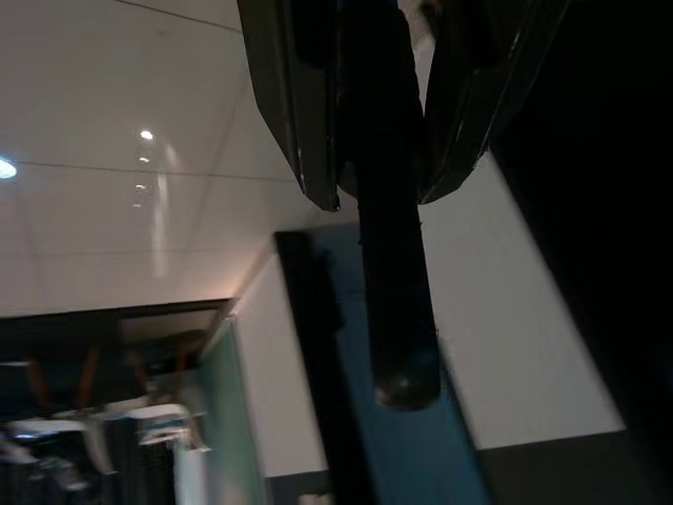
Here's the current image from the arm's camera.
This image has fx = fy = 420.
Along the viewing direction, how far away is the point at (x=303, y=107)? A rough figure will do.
7 cm
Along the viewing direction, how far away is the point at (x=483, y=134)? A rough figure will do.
8 cm
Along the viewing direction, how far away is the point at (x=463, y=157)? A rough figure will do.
8 cm
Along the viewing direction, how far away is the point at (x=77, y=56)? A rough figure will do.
84 cm
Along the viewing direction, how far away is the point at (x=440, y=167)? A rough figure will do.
9 cm
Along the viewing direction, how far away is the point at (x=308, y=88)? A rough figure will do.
7 cm
